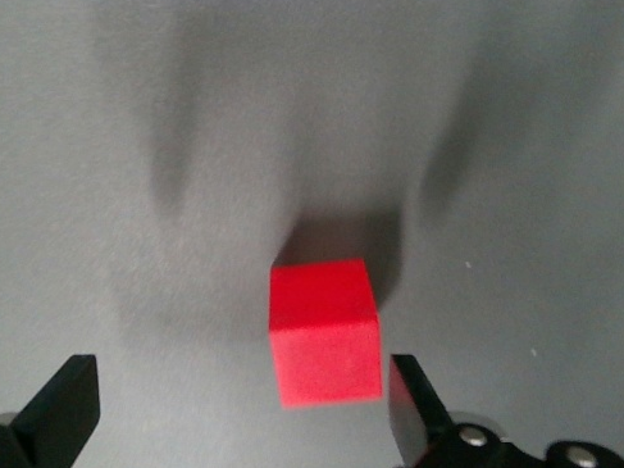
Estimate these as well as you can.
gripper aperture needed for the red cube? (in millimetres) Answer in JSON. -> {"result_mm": 34}
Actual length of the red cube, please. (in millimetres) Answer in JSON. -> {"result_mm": 47}
